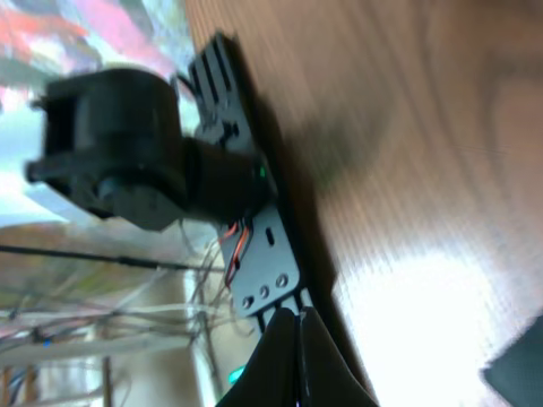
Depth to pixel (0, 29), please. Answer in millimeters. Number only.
730

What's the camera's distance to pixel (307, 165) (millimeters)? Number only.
302

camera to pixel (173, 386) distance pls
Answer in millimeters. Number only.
1714

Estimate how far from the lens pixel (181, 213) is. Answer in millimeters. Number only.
255

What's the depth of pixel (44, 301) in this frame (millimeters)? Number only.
1425

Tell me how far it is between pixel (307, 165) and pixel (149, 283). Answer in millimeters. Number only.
1551

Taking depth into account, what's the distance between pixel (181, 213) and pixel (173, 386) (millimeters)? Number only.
1726

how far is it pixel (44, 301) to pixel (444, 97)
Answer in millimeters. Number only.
1598

